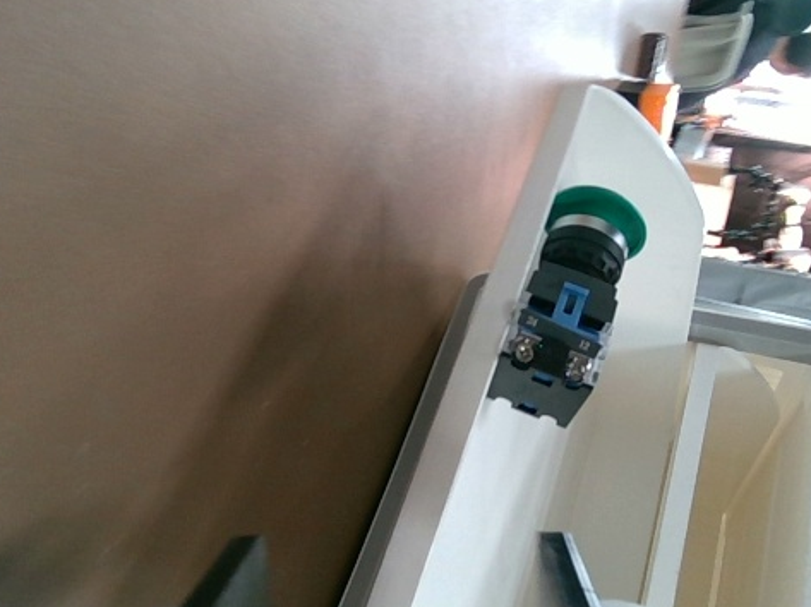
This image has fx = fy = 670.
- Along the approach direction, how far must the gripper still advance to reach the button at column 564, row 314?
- roughly 0.099m
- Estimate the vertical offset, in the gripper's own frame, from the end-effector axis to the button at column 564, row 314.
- up by 0.053m
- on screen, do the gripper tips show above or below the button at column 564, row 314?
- below
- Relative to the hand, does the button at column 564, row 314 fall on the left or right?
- right
